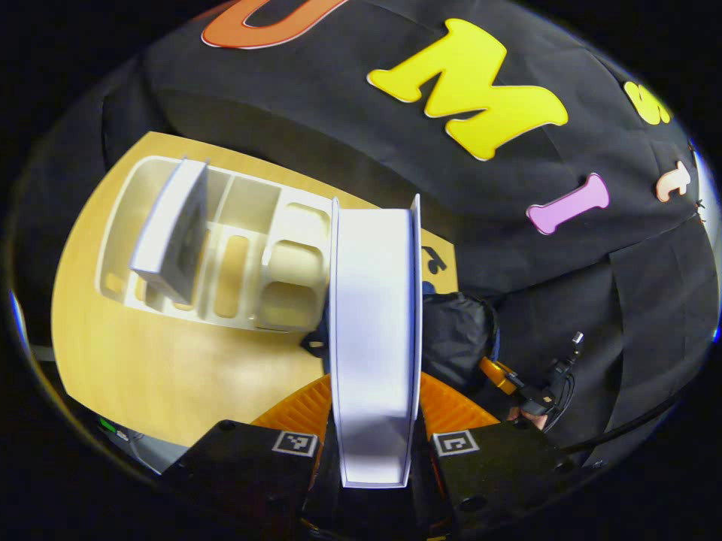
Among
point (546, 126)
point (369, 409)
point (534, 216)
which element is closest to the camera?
point (369, 409)

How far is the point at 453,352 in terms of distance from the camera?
1.414 feet

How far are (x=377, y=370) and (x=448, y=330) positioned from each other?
0.402 meters

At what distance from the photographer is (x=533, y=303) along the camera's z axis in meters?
0.764

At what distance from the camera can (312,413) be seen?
0.088m

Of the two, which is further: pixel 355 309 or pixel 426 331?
pixel 426 331

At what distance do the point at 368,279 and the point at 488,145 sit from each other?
1.750 feet

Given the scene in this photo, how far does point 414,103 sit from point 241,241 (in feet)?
1.580

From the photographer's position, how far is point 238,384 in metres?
0.373

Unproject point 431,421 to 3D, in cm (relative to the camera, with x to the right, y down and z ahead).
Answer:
(2.8, 7.2, 7.7)

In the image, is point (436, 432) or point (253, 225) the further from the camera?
point (253, 225)

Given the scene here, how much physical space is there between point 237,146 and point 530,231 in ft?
3.074

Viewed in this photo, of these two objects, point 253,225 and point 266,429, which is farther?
point 253,225

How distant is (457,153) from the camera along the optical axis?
46.2cm

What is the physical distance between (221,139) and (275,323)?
54.2 cm

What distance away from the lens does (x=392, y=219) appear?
10.0 centimetres

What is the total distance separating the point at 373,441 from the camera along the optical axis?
0.087 meters

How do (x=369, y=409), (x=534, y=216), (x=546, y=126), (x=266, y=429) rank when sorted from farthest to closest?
(x=534, y=216) > (x=546, y=126) > (x=369, y=409) > (x=266, y=429)

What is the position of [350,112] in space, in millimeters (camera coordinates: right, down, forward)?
(-31, -377, 397)

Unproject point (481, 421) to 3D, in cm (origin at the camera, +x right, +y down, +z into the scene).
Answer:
(4.8, 7.2, 7.0)

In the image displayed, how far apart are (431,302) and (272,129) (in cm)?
57.8

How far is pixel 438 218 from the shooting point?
2.345 ft

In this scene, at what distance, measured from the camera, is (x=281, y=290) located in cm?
34.7
